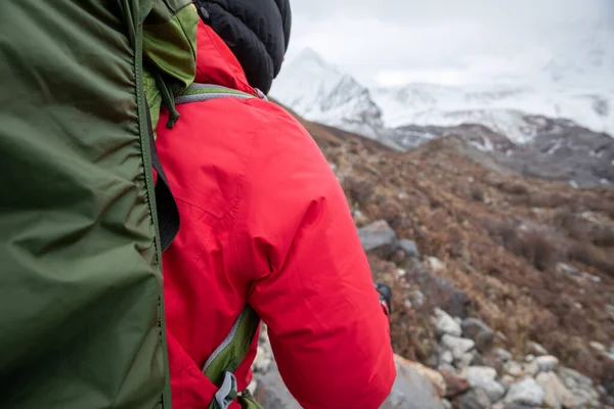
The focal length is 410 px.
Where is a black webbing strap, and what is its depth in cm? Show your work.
Pixel: (163, 195)
Edges: (146, 103), (170, 244)
Span in the image = √((170 − 146)² + (244 − 103)²) = 143 px
Actual span ≈ 24.5 cm
Distance = focal length × actual span / span in the image = 410 × 24.5 / 143 = 70.2 cm
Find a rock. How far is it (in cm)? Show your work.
Pixel: (484, 380)
Edges: (466, 368), (502, 395)
Span in the image = √((502 − 466)² + (395 − 368)²) = 45 px
Actual span ≈ 26.8 cm
Distance = focal length × actual span / span in the image = 410 × 26.8 / 45 = 244.2 cm
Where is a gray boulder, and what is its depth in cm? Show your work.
Pixel: (526, 393)
Edges: (506, 396), (544, 393)
Span in the image = √((544 − 506)² + (396 − 393)²) = 38 px
Actual span ≈ 22.7 cm
Distance = focal length × actual span / span in the image = 410 × 22.7 / 38 = 244.9 cm
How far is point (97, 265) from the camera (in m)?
0.55
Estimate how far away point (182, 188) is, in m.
0.73
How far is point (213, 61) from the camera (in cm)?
79.3
